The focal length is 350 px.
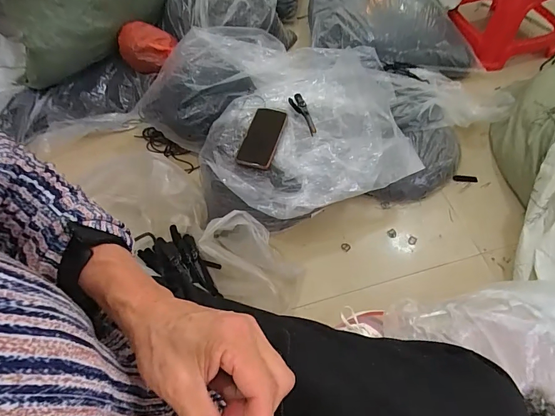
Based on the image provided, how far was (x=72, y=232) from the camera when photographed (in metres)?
0.260

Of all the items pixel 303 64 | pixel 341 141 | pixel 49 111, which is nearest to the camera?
pixel 341 141

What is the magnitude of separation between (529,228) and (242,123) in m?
0.672

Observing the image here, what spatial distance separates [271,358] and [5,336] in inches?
5.38

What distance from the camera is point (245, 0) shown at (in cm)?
106.0

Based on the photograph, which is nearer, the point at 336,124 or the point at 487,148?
the point at 336,124

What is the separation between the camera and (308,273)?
0.810m

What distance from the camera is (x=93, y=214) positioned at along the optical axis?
276 millimetres

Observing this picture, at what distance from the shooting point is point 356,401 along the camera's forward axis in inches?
12.75

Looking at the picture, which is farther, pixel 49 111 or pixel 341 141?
pixel 49 111

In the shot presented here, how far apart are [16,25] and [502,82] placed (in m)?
1.539

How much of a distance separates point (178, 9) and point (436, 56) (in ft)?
2.842

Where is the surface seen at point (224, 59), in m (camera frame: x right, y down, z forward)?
(-0.138, -0.393, 0.918)

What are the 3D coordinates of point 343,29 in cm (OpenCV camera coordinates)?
(20.2, -54.3, 104.7)

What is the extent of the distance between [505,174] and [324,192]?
0.537m

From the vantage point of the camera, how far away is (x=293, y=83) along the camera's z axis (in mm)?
896

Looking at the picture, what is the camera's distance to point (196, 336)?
8.62 inches

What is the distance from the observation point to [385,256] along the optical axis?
0.825m

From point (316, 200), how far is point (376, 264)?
0.225 meters

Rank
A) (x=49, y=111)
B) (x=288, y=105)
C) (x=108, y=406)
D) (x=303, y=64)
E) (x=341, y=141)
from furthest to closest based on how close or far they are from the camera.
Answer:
(x=49, y=111)
(x=303, y=64)
(x=288, y=105)
(x=341, y=141)
(x=108, y=406)

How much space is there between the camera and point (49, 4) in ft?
3.150

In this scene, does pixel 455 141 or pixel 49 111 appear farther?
pixel 49 111

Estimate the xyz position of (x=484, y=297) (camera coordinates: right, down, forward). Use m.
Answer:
(0.340, 0.146, 0.567)
